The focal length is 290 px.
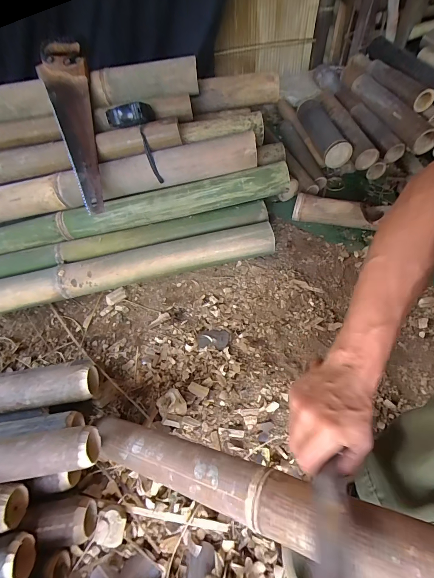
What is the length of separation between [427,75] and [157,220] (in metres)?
0.905

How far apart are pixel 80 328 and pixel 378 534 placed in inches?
24.67

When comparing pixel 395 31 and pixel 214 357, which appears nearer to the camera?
pixel 214 357

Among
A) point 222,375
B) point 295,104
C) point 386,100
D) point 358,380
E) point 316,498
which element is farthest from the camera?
point 295,104

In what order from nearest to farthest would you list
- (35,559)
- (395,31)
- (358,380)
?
(358,380), (35,559), (395,31)

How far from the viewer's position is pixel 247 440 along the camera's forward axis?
50.9 cm

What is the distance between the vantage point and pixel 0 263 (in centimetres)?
70.4

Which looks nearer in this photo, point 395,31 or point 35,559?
point 35,559

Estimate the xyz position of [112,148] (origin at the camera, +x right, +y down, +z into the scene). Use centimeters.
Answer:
(-23.0, -30.8, 64.4)

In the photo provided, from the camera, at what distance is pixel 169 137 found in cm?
63.7

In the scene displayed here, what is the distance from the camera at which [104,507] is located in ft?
1.490

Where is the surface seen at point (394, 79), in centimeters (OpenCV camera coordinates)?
(51.3, -60.6, 84.9)

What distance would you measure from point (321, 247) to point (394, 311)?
46.5 cm

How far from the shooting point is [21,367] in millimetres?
626

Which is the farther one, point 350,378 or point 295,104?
point 295,104

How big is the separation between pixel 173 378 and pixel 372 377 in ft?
1.219

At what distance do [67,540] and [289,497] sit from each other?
1.130 ft

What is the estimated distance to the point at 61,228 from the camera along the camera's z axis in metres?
0.702

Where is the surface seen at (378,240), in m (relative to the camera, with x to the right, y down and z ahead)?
(0.182, -0.055, 0.332)

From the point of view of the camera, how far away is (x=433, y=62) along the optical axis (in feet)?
3.030

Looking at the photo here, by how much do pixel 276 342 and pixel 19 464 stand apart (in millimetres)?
466

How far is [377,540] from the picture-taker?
0.768 ft

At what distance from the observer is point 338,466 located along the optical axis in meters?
0.289
